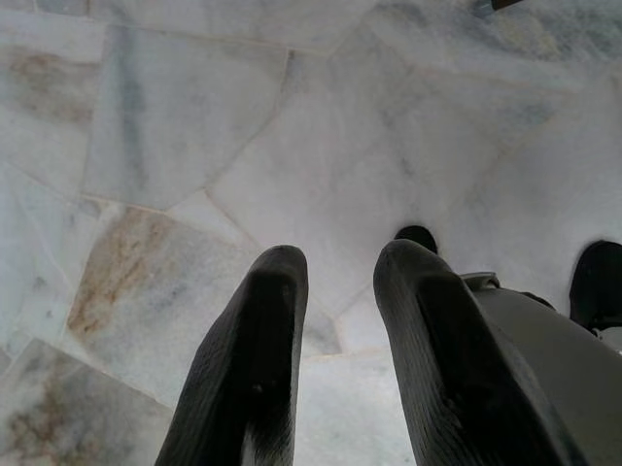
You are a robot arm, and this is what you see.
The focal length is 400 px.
the spot at (514,34) distance to camera - 0.62 meters
viewer distance to the spot at (364,208) - 0.66 meters
the spot at (491,231) depth - 0.63 meters
the spot at (434,191) depth estimate - 0.64 meters
